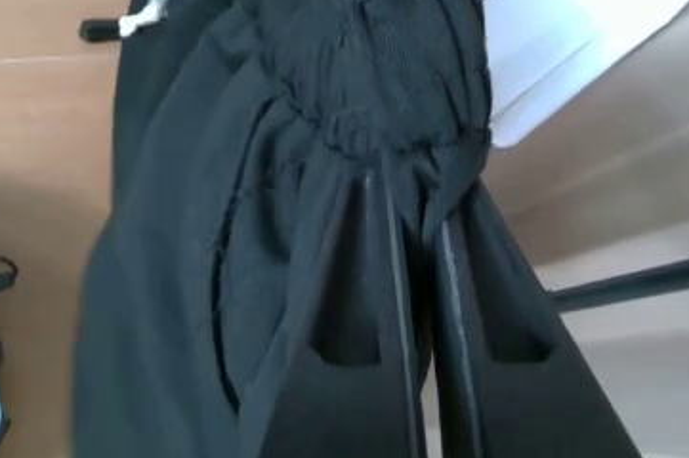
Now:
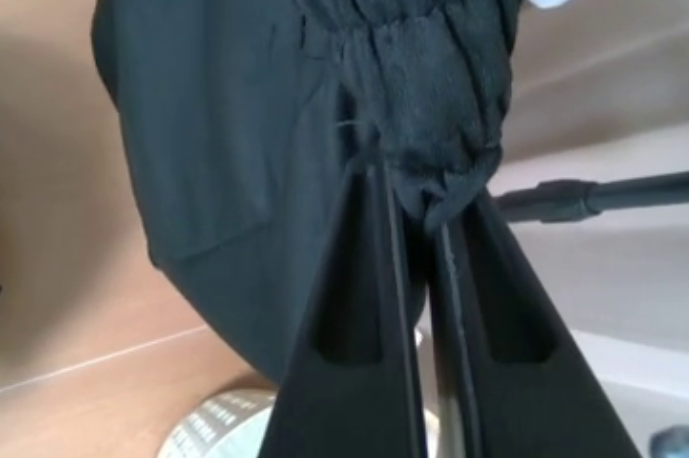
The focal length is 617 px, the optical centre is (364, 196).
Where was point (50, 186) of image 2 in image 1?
[58, 323]
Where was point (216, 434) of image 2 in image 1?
out of view
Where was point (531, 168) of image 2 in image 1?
hidden
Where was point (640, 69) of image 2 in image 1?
[591, 193]
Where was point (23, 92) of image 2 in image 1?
[39, 236]
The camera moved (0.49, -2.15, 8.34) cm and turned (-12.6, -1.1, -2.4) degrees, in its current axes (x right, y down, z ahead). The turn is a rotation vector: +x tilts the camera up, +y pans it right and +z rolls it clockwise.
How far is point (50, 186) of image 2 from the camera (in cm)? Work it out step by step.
In image 1: (58, 323)
Lens distortion: small
Corrected for the turn = (58, 323) rotated by (12.6, 1.1, 2.4) degrees = (76, 173)
Shift in x = 76 - 50 = 26 px
Pixels from centre = 76 - 364 = -288 px
Depth = (focal length × move right - pixels from centre × move ahead) / shift = (617 × 0.49 - (-288) × 8.34) / 26 = (302.33 - (-2401.92)) / 26 = 2704.25 / 26 = 104.0 cm
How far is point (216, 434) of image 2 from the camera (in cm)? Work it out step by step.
In image 1: out of view, so can't triangulate
Depth by eye ≈ 87.2 cm
